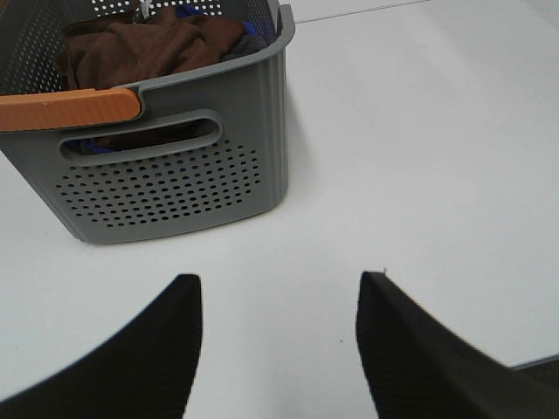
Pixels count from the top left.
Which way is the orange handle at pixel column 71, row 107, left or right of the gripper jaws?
Left.
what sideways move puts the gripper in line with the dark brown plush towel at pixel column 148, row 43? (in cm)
Left: 12.1 cm.
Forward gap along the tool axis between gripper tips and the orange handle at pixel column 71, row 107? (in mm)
Around 192 mm.
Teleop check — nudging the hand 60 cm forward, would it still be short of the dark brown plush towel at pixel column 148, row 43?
No.
